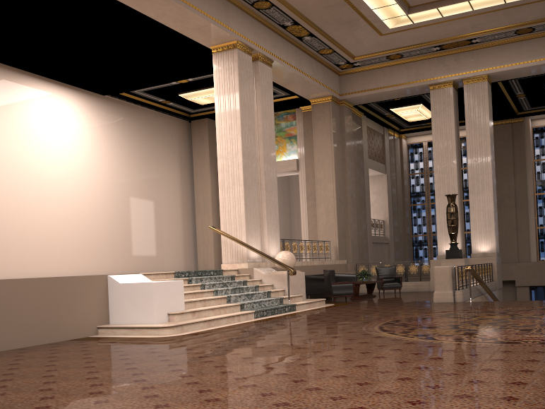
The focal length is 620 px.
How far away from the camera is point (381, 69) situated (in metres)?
20.1

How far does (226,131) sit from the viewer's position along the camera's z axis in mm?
15192

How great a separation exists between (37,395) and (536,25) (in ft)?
54.5

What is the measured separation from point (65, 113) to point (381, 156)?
12197 mm

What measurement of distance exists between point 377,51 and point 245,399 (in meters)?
16.2

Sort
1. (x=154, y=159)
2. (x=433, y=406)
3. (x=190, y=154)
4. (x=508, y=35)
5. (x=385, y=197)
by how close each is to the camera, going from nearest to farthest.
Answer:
(x=433, y=406) → (x=508, y=35) → (x=154, y=159) → (x=190, y=154) → (x=385, y=197)

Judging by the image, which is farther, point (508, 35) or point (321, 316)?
point (508, 35)

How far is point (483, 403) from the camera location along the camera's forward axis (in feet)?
12.8

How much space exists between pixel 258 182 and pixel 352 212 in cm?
573

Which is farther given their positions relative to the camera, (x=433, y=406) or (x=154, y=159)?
(x=154, y=159)

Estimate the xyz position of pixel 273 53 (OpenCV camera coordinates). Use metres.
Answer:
(0.04, -3.91, 16.64)

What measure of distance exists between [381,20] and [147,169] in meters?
8.78

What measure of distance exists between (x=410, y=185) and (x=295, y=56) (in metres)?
11.1

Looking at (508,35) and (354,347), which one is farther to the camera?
(508,35)

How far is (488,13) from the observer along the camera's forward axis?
16559 mm

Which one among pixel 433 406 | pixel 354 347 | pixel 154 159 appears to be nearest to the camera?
pixel 433 406

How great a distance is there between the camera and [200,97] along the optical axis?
19698 mm

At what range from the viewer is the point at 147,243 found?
20279mm

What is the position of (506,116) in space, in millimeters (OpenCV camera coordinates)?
(9059, -3373, 24170)

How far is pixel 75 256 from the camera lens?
17.5 meters

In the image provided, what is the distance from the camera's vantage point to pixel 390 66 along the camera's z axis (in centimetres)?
1995

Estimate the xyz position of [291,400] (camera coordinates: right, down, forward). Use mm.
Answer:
(133, 1393, 4330)

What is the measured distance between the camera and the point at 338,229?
1990 centimetres
